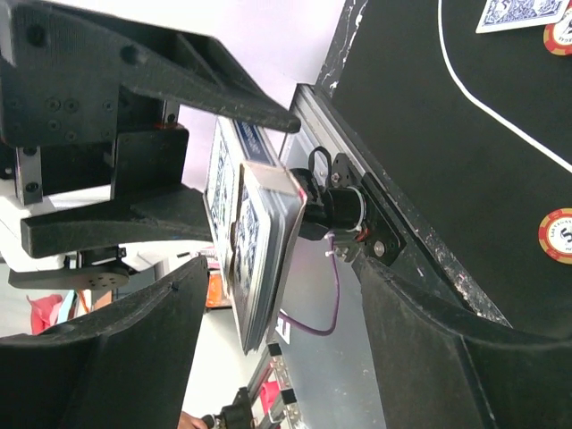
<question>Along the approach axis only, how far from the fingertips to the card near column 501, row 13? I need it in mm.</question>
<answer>254 millimeters</answer>
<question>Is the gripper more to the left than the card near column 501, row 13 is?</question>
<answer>yes</answer>
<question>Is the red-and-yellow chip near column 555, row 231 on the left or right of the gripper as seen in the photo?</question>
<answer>right</answer>
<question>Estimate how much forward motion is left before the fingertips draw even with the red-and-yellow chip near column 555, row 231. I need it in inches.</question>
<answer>3.1 inches</answer>
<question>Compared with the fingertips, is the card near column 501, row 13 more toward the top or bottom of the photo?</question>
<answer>top</answer>
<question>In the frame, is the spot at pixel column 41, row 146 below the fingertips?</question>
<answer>no</answer>
